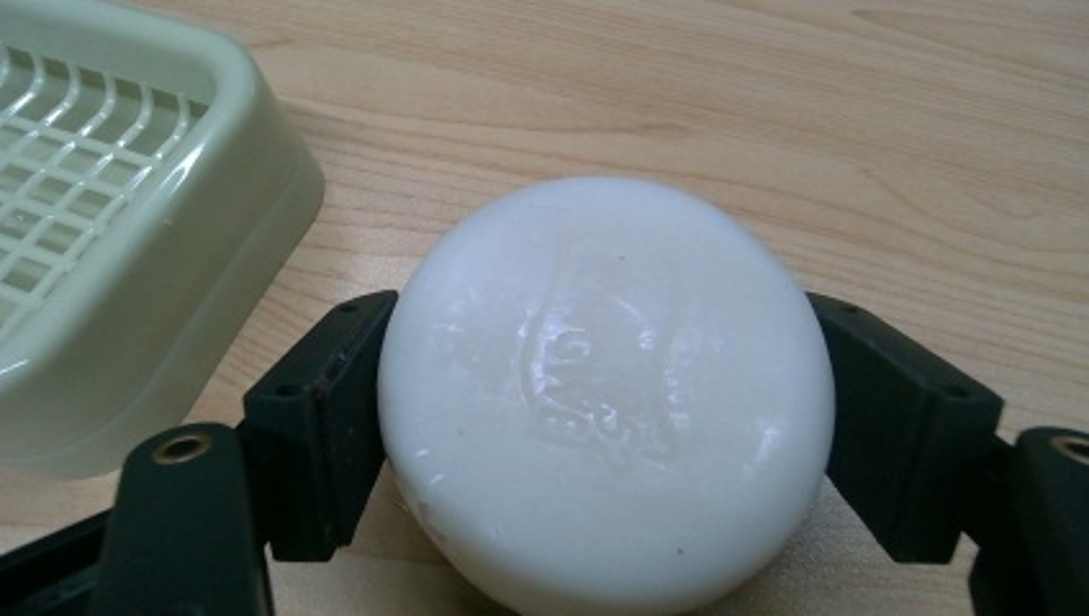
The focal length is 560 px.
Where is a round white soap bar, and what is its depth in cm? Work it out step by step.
Location: (607, 373)
Edge pixels: (381, 395), (830, 395)
Apparent span = 830 - 381 = 449 px
True span ≈ 5.8 cm
Depth = focal length * true span / apparent span = 560 * 5.8 / 449 = 7.2 cm
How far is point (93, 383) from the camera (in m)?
0.088
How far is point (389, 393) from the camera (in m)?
0.074
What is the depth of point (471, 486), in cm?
6.6
